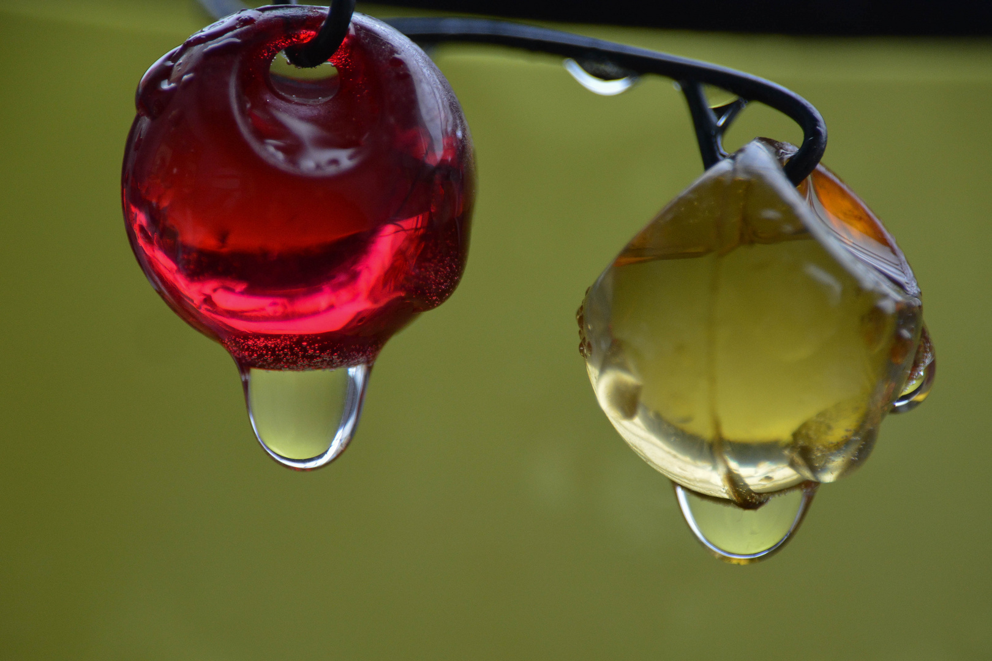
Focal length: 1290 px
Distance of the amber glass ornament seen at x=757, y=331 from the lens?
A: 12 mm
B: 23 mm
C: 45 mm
C

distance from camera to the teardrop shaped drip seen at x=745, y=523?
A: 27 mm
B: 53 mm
B

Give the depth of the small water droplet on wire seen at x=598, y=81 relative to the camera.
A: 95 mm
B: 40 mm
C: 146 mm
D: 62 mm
D

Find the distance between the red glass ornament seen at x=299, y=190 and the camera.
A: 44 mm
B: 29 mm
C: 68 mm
A

